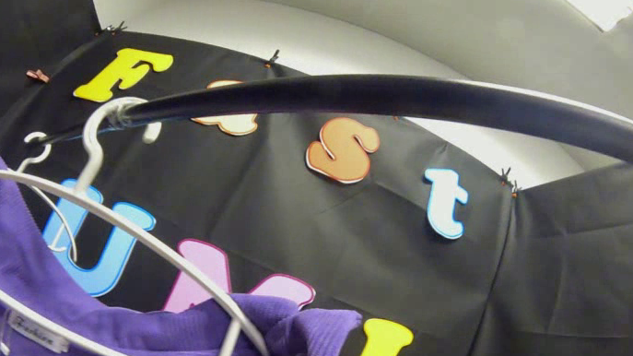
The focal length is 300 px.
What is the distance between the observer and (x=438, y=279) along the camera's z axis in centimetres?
76.0

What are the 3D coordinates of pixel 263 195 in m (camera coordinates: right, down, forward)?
(-0.135, 0.050, 0.740)

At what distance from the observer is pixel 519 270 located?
796mm

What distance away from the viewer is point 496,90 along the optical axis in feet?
0.264

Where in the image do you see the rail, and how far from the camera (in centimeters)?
[452, 103], 8.6 centimeters

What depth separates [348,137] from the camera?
0.912 m

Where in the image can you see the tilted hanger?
[101, 265]

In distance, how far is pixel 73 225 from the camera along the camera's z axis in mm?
537

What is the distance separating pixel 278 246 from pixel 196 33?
1699 mm

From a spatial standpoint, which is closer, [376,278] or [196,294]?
[196,294]

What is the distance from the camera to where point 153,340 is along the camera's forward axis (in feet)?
0.482

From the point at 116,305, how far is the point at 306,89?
68.6 centimetres

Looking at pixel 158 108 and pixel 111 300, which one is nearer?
pixel 158 108

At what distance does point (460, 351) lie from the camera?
0.667 meters

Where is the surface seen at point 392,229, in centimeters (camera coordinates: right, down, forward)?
(21.6, 15.7, 79.7)

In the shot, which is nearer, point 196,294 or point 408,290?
point 196,294

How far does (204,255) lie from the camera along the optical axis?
62.3 cm

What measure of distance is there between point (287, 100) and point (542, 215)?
3.861 feet

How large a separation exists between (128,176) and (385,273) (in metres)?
0.737
